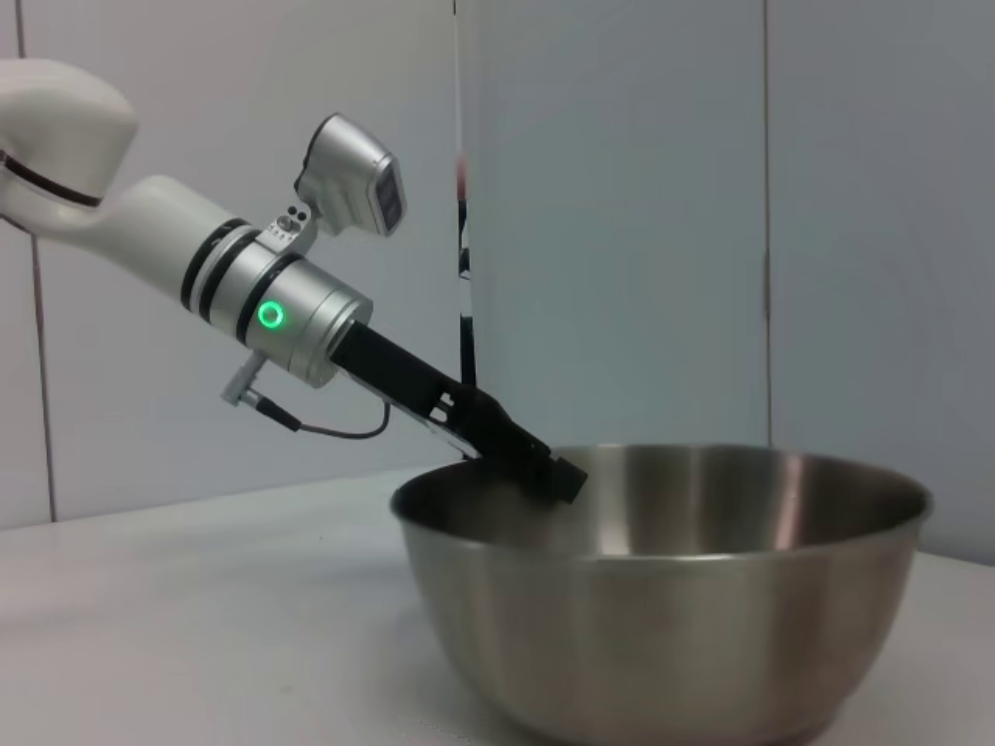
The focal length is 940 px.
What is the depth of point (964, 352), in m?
0.594
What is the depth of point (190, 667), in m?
0.459
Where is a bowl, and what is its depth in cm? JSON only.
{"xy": [709, 599], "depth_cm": 30.4}
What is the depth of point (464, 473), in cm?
47.0
